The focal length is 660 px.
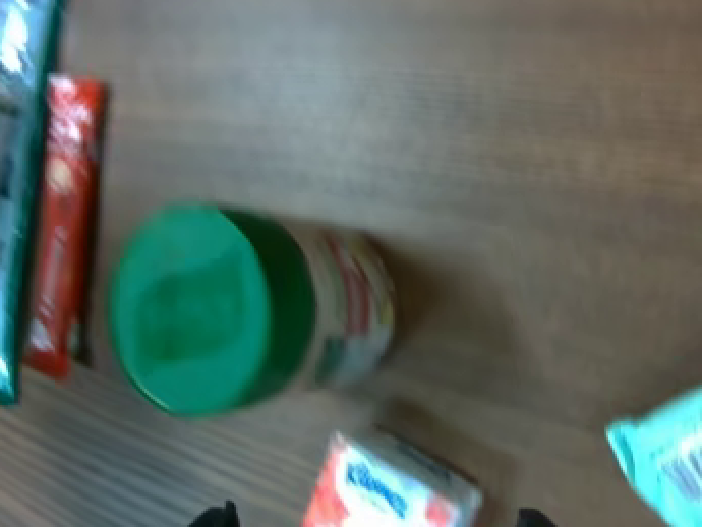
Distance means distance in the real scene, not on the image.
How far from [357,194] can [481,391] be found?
92 millimetres

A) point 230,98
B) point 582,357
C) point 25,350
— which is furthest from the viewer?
point 25,350

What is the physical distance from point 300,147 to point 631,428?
0.170 metres

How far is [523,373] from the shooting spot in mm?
231

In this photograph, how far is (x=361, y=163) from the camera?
10.54 inches

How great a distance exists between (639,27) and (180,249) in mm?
164

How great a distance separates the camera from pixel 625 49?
0.218 meters

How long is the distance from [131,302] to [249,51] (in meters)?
0.138

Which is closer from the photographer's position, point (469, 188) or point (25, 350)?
point (469, 188)

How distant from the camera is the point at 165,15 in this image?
0.325 m

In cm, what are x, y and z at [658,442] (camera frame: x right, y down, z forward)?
(9.2, 5.4, 19.2)

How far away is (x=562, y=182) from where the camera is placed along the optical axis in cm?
22.7

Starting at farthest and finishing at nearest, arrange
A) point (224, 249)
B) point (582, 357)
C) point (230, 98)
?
point (230, 98)
point (582, 357)
point (224, 249)

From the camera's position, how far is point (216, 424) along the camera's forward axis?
0.992ft

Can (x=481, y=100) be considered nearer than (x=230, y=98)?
Yes

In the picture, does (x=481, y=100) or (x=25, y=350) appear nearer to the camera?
(x=481, y=100)

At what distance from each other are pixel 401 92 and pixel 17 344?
0.261 m

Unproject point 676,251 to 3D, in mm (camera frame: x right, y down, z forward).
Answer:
(105, -4, 208)

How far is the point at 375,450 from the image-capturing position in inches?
9.33

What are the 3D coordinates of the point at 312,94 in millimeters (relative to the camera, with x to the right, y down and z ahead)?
(-16, -70, 281)

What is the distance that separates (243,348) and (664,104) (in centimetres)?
15.4

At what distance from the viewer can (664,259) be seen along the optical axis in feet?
0.688

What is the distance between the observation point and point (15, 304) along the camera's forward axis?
0.370m
